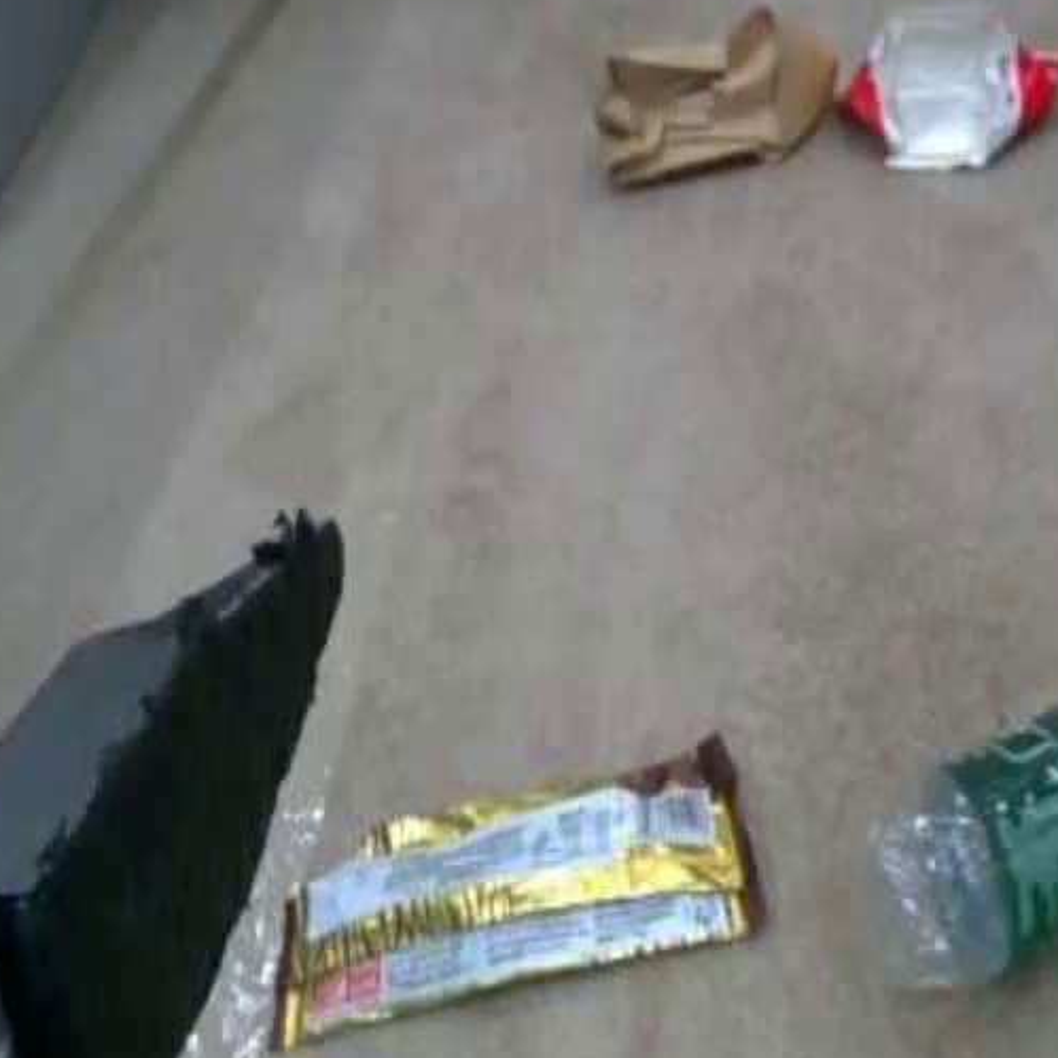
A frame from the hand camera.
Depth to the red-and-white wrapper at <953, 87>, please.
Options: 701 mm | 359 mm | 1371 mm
701 mm
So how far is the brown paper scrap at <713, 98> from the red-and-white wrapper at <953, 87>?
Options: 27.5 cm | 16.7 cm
16.7 cm
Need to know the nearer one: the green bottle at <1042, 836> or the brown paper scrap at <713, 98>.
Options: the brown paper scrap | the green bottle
the green bottle
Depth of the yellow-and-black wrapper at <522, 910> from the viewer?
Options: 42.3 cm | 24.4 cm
42.3 cm
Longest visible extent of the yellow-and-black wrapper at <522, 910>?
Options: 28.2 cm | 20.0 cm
20.0 cm
